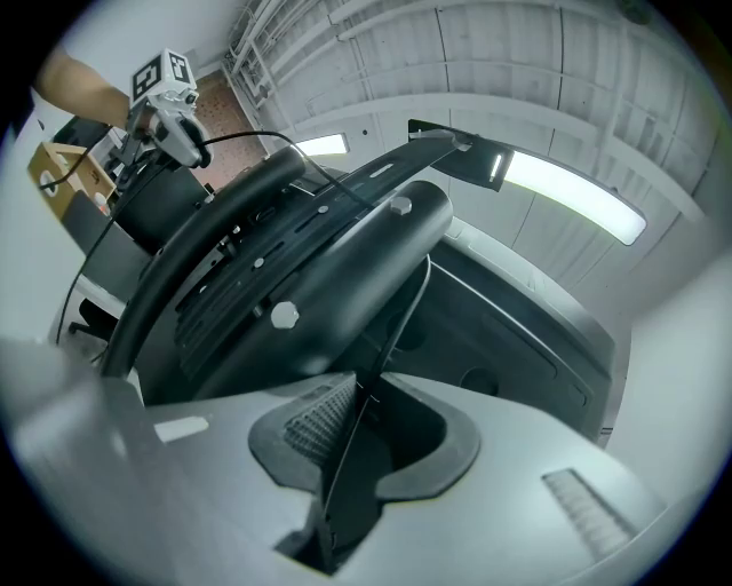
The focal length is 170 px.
(1) The spot at column 268, row 386 — depth (metres)?
Solution: about 0.080 m
(2) Is the distance from the camera to the spot at column 374, row 278 greater than the distance to the spot at column 490, row 221?
Solution: no
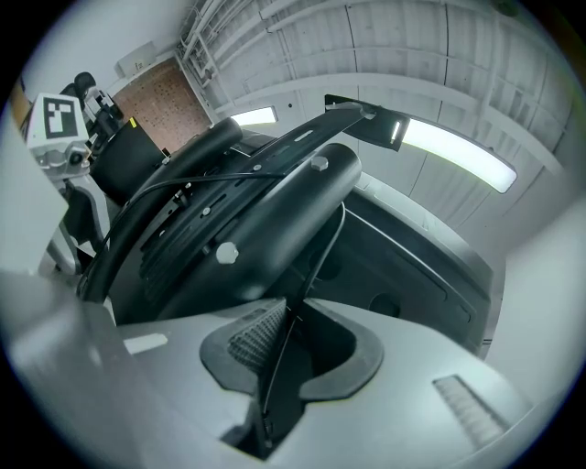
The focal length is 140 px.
(3) The spot at column 276, row 239 — depth (metres)?
Solution: about 0.084 m
(4) Is the distance from the camera to the spot at column 206, row 228 greater than the distance to the spot at column 382, row 309?
Solution: yes
